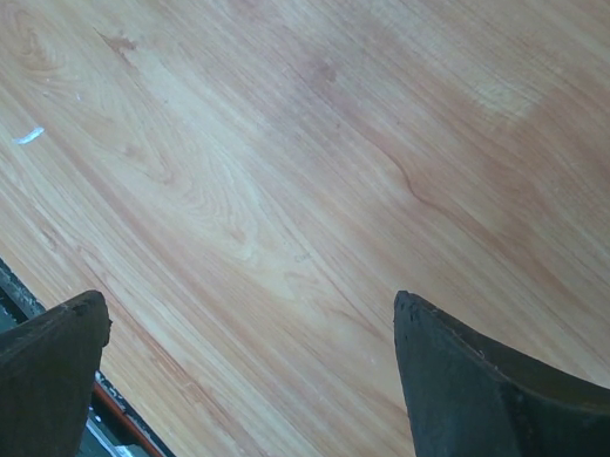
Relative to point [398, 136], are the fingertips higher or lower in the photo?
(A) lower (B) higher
(A)

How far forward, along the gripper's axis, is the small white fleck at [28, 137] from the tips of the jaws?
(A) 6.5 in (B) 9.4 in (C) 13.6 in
(A)

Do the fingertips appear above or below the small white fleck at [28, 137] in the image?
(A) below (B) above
(A)

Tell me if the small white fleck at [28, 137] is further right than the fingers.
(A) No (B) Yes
(A)

